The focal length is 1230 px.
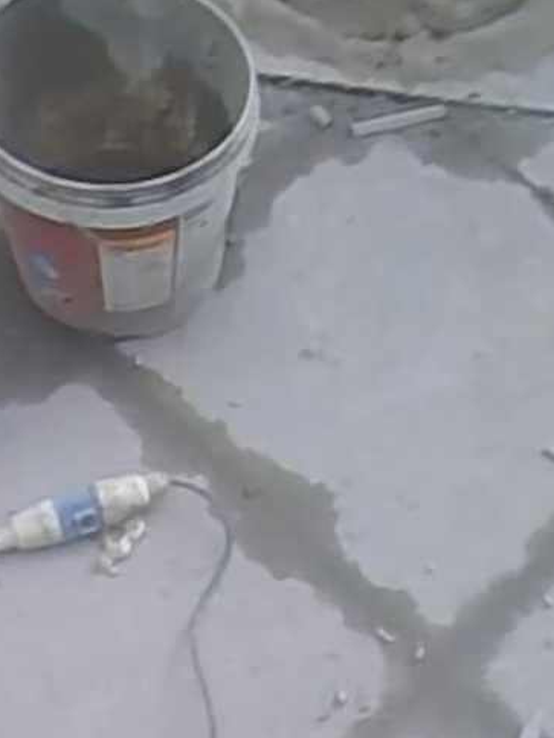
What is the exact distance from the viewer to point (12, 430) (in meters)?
1.318

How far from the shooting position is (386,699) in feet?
3.987

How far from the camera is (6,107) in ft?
4.444

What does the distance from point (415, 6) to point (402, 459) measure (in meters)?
0.584

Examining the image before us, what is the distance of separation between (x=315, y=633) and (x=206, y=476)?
0.203 meters

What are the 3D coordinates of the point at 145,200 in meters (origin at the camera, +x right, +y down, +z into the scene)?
(-0.121, -0.155, 1.130)

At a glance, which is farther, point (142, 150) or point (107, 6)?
point (142, 150)

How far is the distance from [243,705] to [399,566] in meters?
0.219

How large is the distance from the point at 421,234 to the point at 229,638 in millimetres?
519

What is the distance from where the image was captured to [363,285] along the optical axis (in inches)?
55.37

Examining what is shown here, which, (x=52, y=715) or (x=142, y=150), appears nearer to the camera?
(x=52, y=715)

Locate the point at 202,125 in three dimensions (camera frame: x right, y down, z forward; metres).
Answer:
(-0.084, -0.272, 1.383)

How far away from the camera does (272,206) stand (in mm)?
1446

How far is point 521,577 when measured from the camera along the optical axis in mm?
1275

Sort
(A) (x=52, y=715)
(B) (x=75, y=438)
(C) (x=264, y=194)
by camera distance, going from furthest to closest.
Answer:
(C) (x=264, y=194) → (B) (x=75, y=438) → (A) (x=52, y=715)

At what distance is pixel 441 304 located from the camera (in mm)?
1404

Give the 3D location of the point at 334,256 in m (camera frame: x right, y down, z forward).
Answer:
(0.066, -0.128, 1.417)

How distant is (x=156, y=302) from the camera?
131.3cm

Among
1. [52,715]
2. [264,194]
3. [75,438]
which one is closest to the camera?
[52,715]

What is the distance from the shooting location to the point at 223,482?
1.312 m

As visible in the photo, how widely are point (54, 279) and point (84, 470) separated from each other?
0.204m

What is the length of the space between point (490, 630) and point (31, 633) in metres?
0.468

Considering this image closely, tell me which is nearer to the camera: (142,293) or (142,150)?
(142,293)
